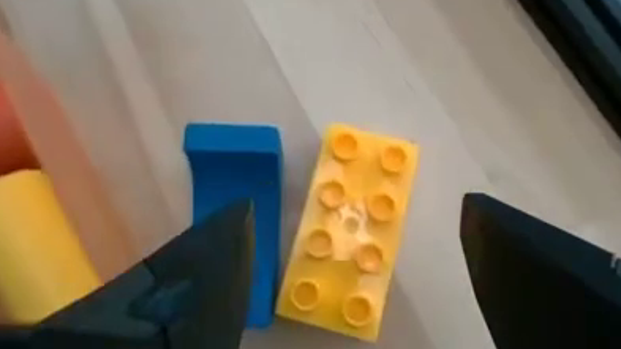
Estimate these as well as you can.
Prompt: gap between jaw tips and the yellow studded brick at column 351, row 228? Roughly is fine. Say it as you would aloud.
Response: Two inches.

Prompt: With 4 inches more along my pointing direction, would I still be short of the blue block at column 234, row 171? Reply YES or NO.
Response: NO.

